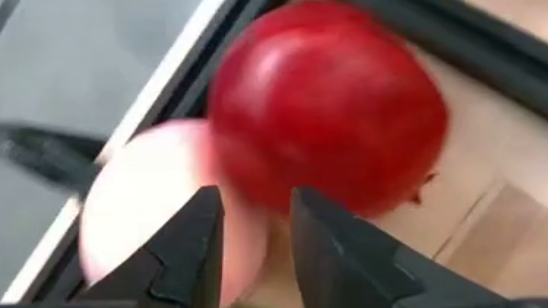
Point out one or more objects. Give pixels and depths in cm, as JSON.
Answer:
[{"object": "pink peach", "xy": [142, 203], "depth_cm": 17.4}, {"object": "red apple", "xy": [332, 114], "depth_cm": 14.7}]

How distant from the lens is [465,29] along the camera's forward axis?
19.4 centimetres

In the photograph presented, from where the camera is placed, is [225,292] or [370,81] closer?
[370,81]

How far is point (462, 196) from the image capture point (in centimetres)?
20.4

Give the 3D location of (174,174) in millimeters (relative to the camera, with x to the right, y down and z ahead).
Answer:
(-38, 8, 175)

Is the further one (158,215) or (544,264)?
(544,264)

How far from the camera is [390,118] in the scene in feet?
0.49

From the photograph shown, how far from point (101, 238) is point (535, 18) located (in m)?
0.19

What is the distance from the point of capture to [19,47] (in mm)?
1547

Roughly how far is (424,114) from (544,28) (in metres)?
0.08

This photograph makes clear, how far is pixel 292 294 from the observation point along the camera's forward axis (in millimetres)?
224

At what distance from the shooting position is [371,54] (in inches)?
5.84

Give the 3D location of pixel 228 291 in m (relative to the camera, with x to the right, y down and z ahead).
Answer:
(-0.017, 0.049, 0.173)

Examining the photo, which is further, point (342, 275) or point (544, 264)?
point (544, 264)

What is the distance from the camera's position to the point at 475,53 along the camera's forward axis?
0.630ft

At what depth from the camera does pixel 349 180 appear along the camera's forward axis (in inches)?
6.02

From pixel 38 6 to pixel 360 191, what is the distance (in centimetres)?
170.4

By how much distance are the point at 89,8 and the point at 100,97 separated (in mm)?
321
